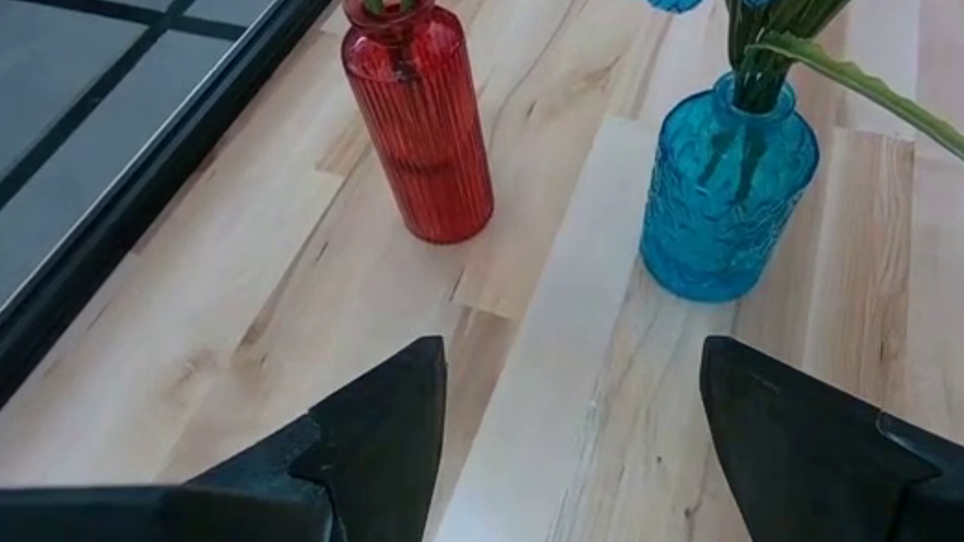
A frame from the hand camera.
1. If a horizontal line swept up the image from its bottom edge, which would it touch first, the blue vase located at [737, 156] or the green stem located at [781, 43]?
The blue vase.
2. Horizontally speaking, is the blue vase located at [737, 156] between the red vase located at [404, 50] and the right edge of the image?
Yes.
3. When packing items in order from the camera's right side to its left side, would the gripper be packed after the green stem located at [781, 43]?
Yes.
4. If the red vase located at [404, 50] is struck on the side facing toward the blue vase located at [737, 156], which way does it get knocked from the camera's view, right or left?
Left.
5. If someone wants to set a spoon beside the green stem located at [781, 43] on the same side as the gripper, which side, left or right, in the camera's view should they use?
Left.
